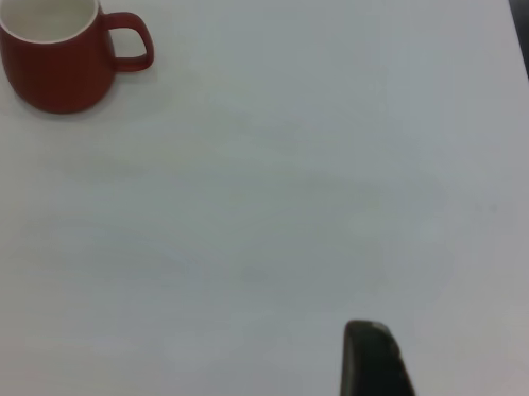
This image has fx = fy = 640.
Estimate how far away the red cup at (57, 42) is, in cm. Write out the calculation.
Actual size ≈ 9.5 cm
Edges: (7, 77), (102, 12)
Apparent size = √((102 - 7)² + (77 - 12)²) = 115 px
Distance = focal length × actual size / apparent size = 640 × 9.5 / 115 = 52.9 cm
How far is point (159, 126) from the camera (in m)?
0.552
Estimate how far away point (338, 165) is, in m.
0.541
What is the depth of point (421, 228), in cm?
51.4
